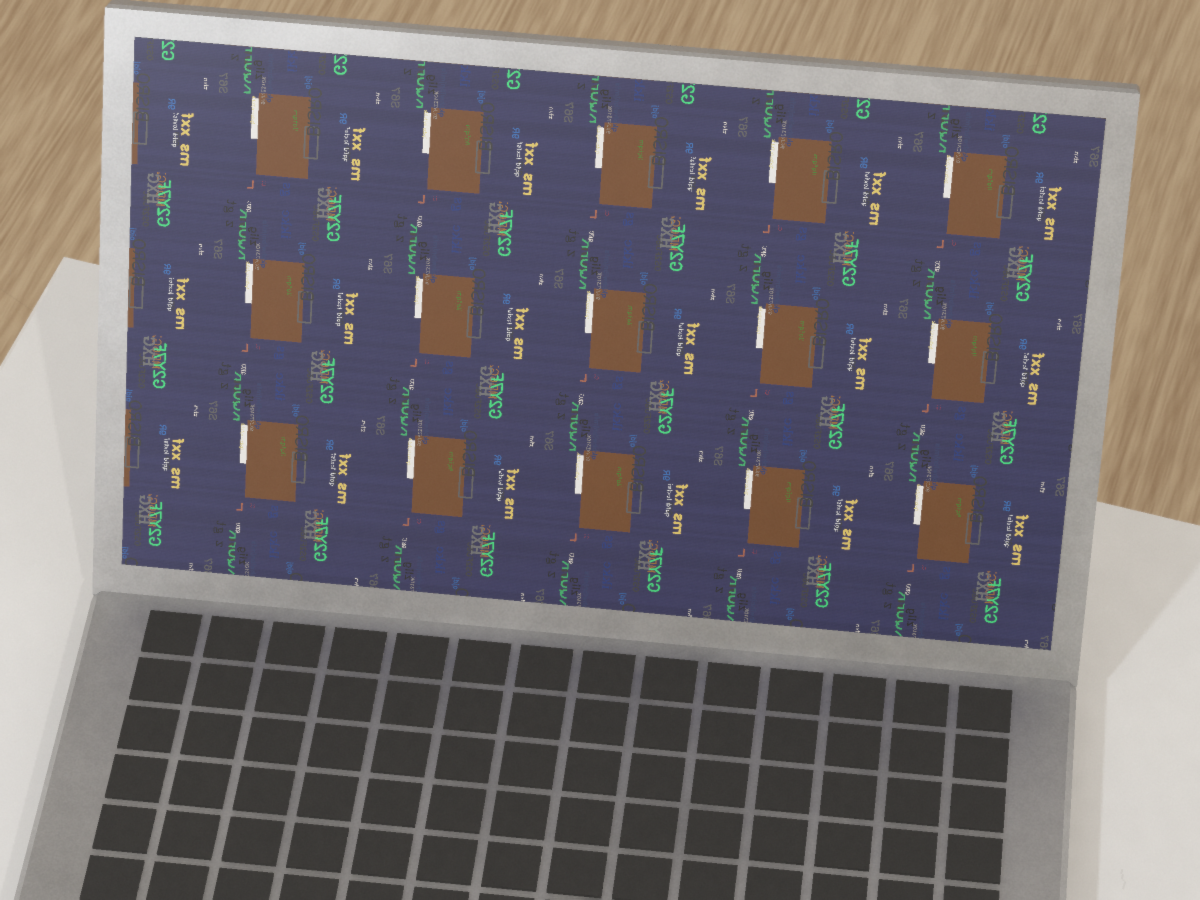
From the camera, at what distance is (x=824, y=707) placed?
129.8cm

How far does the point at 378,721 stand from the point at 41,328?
212 millimetres

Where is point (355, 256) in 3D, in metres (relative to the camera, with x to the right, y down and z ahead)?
(-0.072, -0.057, 1.282)

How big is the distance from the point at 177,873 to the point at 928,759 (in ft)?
0.735

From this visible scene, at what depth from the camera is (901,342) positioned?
1274 mm

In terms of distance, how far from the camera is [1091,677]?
1322 millimetres

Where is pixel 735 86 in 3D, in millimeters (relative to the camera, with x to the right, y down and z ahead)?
(39, -105, 1254)

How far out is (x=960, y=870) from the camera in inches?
49.40

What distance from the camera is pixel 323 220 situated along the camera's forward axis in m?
1.279

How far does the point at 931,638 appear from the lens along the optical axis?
4.281 feet

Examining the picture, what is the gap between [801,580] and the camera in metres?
1.303

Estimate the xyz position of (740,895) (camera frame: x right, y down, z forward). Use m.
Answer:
(0.041, 0.129, 1.249)

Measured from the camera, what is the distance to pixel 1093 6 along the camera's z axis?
9.751 feet

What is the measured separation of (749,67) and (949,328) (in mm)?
98

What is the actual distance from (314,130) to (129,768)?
19.6 centimetres

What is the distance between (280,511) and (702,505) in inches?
5.05

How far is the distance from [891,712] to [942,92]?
7.42 inches

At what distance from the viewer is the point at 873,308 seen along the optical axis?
127.2 centimetres
